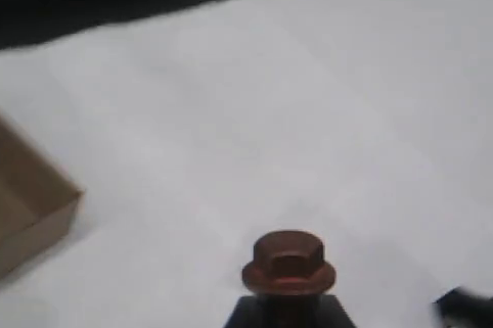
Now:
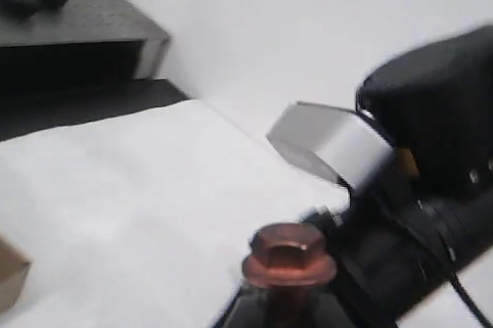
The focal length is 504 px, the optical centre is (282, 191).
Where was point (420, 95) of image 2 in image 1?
moved
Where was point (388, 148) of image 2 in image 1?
moved
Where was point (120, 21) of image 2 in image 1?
out of view
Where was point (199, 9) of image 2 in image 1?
out of view
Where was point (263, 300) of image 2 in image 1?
on the gripper
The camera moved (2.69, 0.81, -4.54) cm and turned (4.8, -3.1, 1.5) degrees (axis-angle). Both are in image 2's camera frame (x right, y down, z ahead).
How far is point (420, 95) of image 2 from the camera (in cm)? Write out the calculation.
Match in image 1: it moved, so can't triangulate
Estimated depth ≈ 22.7 cm
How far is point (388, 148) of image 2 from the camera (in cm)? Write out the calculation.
Match in image 1: it moved, so can't triangulate
Estimated depth ≈ 23.4 cm
